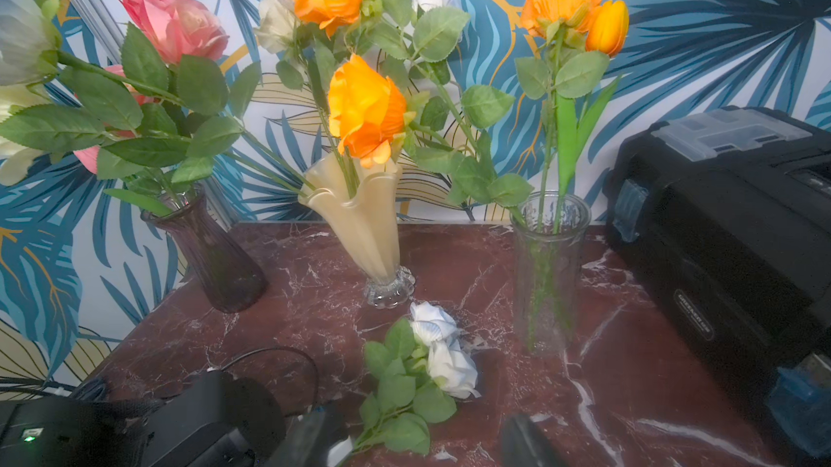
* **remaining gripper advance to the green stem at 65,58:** 0.20 meters
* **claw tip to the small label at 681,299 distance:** 0.44 meters
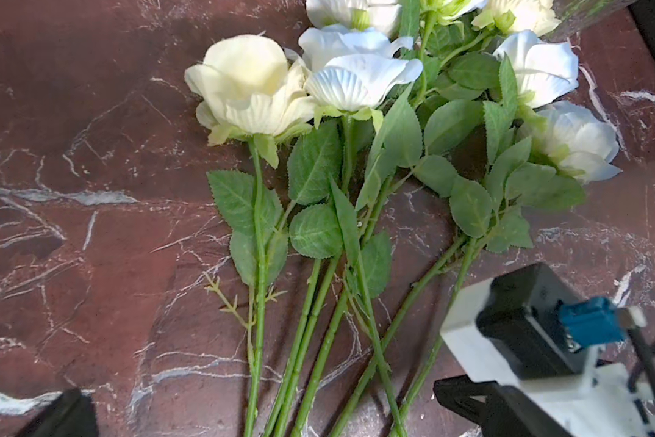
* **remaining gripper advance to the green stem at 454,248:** 0.21 meters
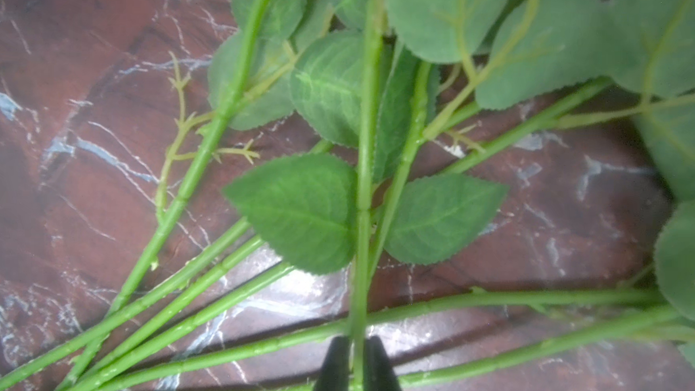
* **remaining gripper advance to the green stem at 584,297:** 0.02 meters
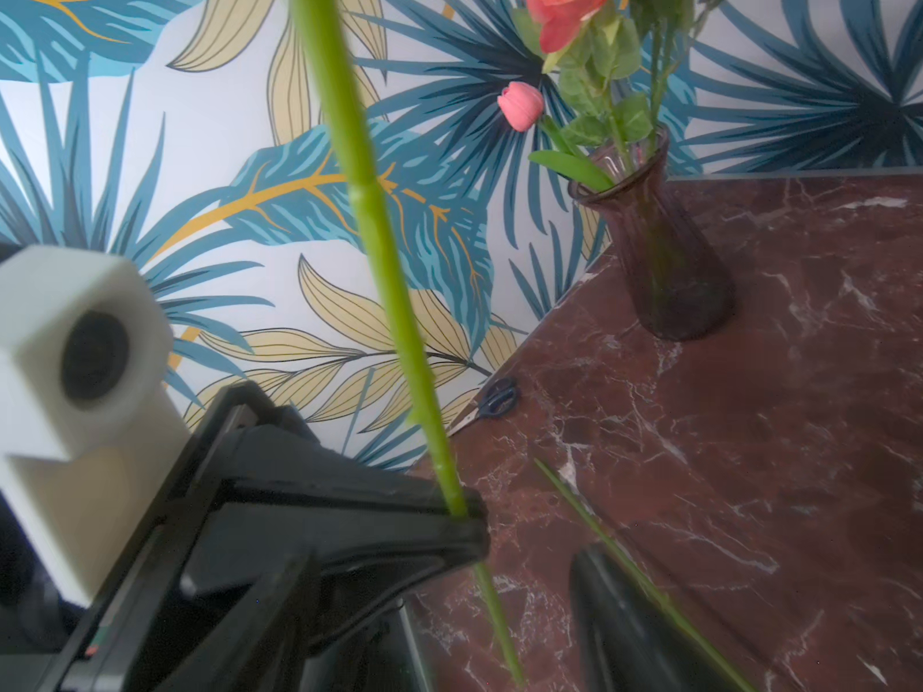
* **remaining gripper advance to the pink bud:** 0.37 meters
